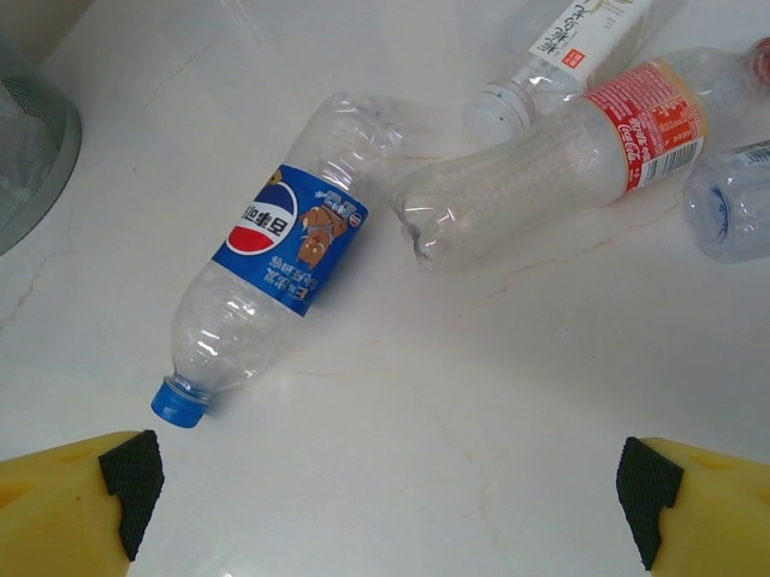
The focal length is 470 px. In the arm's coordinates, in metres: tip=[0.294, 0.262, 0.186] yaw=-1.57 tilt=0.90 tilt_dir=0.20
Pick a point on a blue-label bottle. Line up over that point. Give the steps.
Blue-label bottle: pixel (286, 247)
Spot straight below the gripper: (467, 479)
Gap right in the picture ~ -0.091 m
Gap up in the picture ~ 0.124 m
Picture right, in the arm's axes = (cos(yaw), sin(yaw)) = (cos(-1.57), sin(-1.57)) = (0.001, -1.000)
Picture up, in the arm's axes = (-sin(yaw), cos(yaw)) = (1.000, 0.001)
Move = gap right * picture right + gap up * picture up = -0.091 * (0.001, -1.000) + 0.124 * (1.000, 0.001) = (0.124, 0.091) m
New position = tip + move = (0.294, 0.262) + (0.124, 0.091) = (0.418, 0.353) m
Distance to move = sqrt(0.124**2 + 0.091**2) = 0.154 m
Lined up before the move (within 0.02 m)? 0.154 >= 0.02, so no
